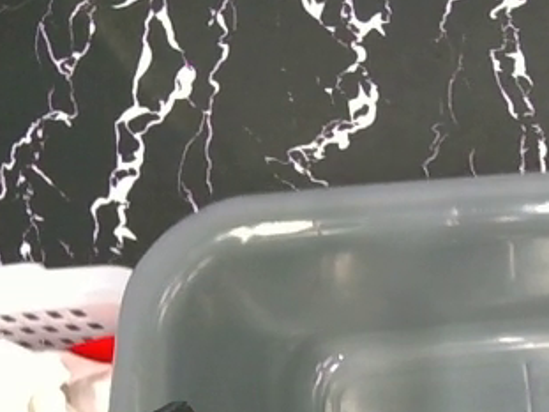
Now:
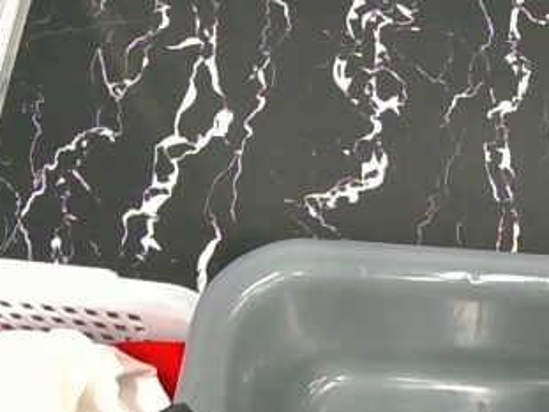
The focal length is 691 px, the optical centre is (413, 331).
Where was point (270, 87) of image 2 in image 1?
[233, 31]
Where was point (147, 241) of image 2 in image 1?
[120, 231]
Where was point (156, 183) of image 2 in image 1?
[121, 164]
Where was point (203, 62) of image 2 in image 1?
[155, 16]
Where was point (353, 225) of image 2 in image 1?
[347, 175]
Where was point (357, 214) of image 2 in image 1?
[350, 162]
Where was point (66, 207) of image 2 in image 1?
[30, 208]
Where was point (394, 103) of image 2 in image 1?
[377, 22]
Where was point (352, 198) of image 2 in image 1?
[342, 144]
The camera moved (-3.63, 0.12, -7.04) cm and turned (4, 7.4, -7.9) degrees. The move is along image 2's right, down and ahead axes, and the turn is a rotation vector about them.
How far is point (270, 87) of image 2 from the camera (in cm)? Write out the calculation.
Same point in image 1: (233, 31)
Lens distortion: small
Without the rotation = (233, 31) rotated by (-4, -7.4, 7.9) degrees = (182, 48)
Shift in x = 182 - 270 = -88 px
Pixels from centre = 182 - 413 = -231 px
Depth = (focal length × move right - pixels from centre × move ahead) / shift = (691 × (-3.63) - (-231) × (-7.04)) / (-88) = (-2508.33 - 1626.24) / (-88) = -4134.57 / (-88) = 47.0 cm
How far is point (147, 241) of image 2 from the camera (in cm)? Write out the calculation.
Same point in image 1: (120, 231)
Lens distortion: small
Without the rotation = (120, 231) rotated by (-4, -7.4, 7.9) degrees = (26, 227)
Shift in x = 26 - 147 = -121 px
Pixels from centre = 26 - 413 = -387 px
Depth = (focal length × move right - pixels from centre × move ahead) / shift = (691 × (-3.63) - (-387) × (-7.04)) / (-121) = (-2508.33 - 2724.48) / (-121) = -5232.81 / (-121) = 43.2 cm
